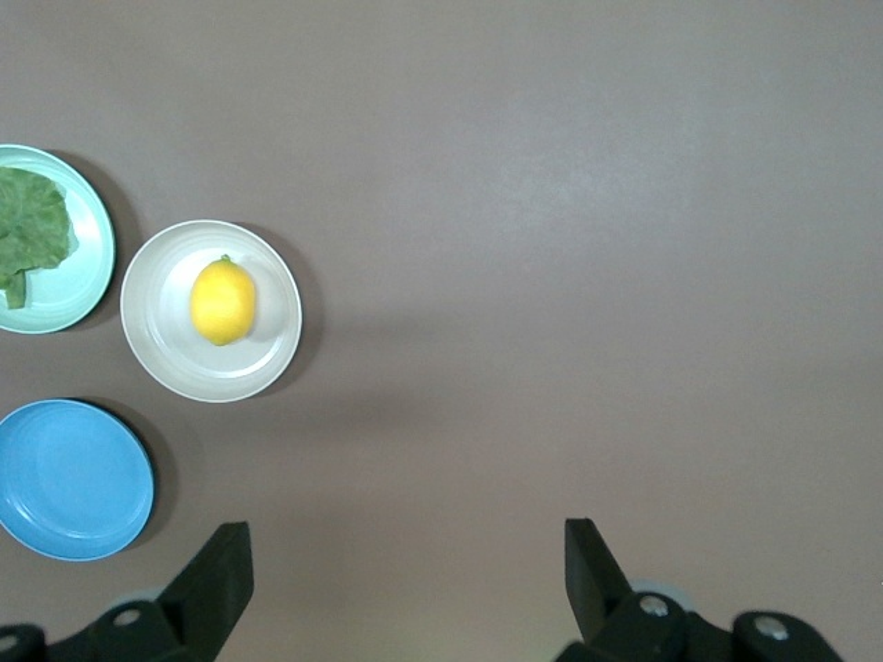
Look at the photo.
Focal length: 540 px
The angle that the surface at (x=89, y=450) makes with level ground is 2°.
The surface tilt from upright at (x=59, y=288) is 88°.
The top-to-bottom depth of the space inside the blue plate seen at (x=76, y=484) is 1.4 cm.
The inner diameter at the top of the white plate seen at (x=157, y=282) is 18.6 cm.
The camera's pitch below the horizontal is 80°.
